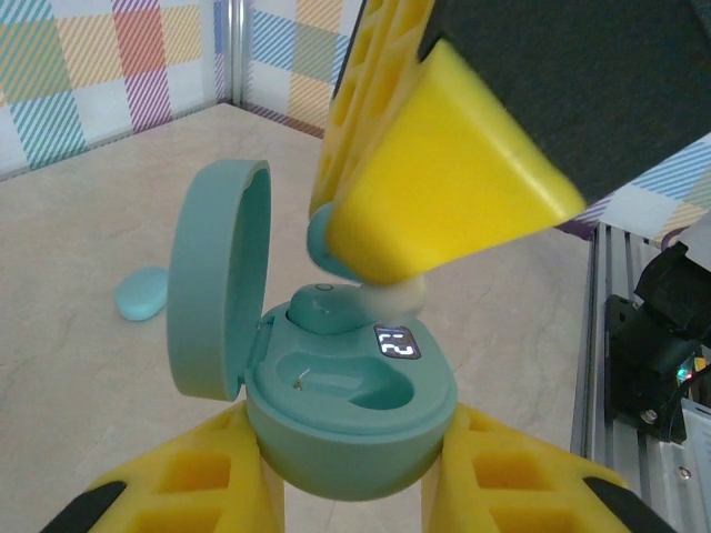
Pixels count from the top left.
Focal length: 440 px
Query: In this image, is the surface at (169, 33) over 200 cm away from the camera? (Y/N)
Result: N
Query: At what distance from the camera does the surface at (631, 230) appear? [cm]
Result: Approximately 71.2 cm
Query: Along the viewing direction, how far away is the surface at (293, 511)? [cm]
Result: Approximately 30.6 cm
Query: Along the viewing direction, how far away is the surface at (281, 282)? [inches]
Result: Approximately 19.1 in
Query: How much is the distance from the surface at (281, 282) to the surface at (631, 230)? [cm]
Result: Approximately 59.1 cm
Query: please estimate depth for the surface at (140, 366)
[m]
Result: Approximately 0.374 m
